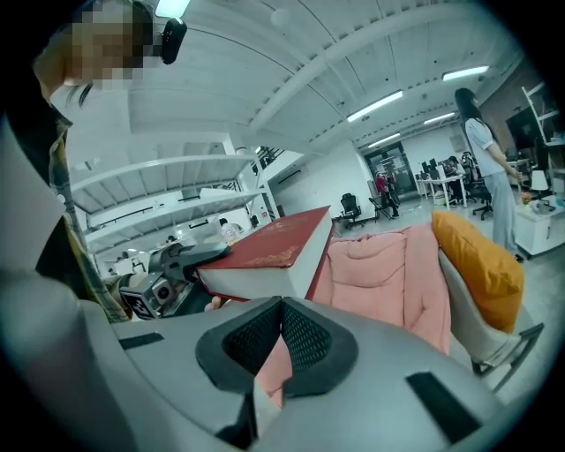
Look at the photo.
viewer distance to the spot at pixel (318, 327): 0.067 m.
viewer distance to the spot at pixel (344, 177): 3.976 m.
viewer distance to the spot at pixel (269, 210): 1.492 m.
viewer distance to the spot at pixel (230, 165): 1.385 m.
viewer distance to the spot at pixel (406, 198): 3.678 m.
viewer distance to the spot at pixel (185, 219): 1.208 m.
